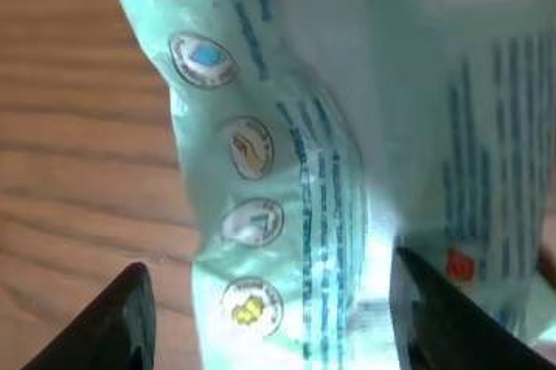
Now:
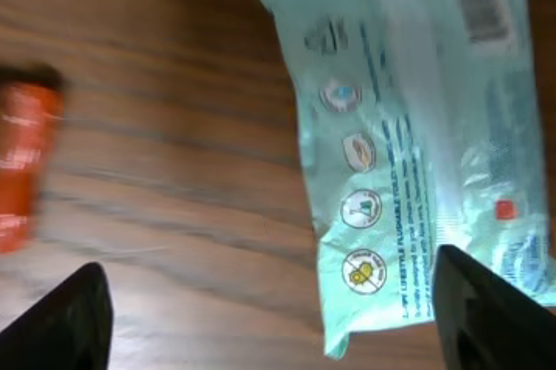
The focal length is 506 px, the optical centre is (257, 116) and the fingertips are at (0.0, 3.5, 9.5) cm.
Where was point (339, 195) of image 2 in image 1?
[219, 205]
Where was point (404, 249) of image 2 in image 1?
[312, 282]
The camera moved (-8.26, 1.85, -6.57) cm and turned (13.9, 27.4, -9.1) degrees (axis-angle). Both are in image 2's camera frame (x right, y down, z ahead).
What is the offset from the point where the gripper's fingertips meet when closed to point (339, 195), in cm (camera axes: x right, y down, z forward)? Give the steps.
Match in image 1: (219, 205)
Lens distortion: small
Without the rotation = (219, 205) rotated by (-13.9, -27.4, 9.1) degrees = (-103, 341)
Disparity in x = -103 - 339 = -442 px
Pixels from centre = -103 - 257 = -360 px
Depth = (focal length × move right - pixels from centre × move ahead) / disparity = (506 × (-8.26) - (-360) × (-6.57)) / (-442) = (-4179.56 - 2365.2) / (-442) = -6544.76 / (-442) = 14.8 cm
Right of the camera = (x - centre x) × depth / focal length = (339 - 257) × 14.8 / 506 = 2.4 cm
Down from the camera = (y - centre y) × depth / focal length = (195 - 116) × 14.8 / 506 = 2.3 cm
From the fingertips = (right, down, depth) - fingertips = (2.4, 2.3, 14.8) - (0.0, 3.5, 9.5) = (2.4, -1.2, 5.3) cm
If I closed now, would that point be between the fingertips? no
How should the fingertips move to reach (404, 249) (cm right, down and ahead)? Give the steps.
Match in image 1: (312, 282)
Lens distortion: small
Without the rotation = (312, 282) rotated by (-13.9, -27.4, 9.1) degrees = (5, 443)
Disparity in x = 5 - 404 = -399 px
Pixels from centre = 5 - 257 = -252 px
Depth = (focal length × move right - pixels from centre × move ahead) / disparity = (506 × (-8.26) - (-252) × (-6.57)) / (-399) = (-4179.56 - 1655.64) / (-399) = -5835.2 / (-399) = 14.6 cm
Right of the camera = (x - centre x) × depth / focal length = (404 - 257) × 14.6 / 506 = 4.2 cm
Down from the camera = (y - centre y) × depth / focal length = (249 - 116) × 14.6 / 506 = 3.8 cm
From the fingertips = (right, down, depth) - fingertips = (4.2, 3.8, 14.6) - (0.0, 3.5, 9.5) = (4.2, 0.3, 5.1) cm
If I closed now, would that point be between the fingertips? no
